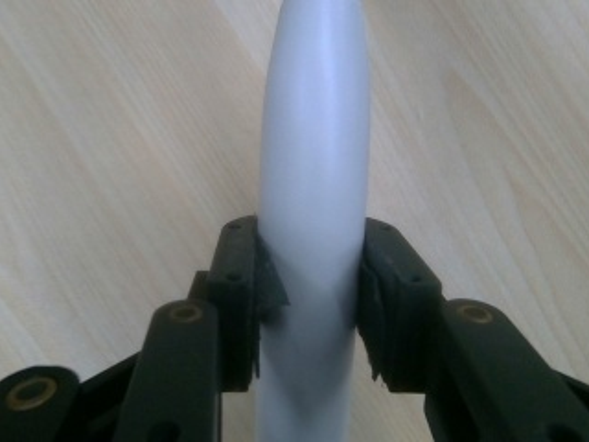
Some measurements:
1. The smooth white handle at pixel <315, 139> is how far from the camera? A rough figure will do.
8 cm.
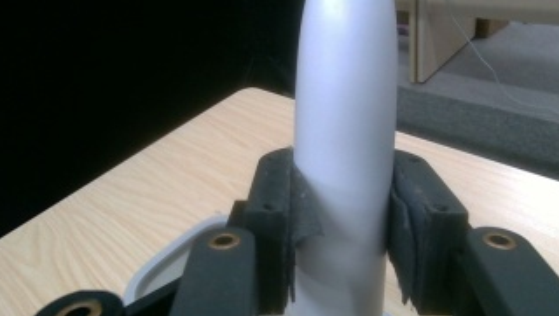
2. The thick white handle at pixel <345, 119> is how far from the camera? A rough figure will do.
8 cm.
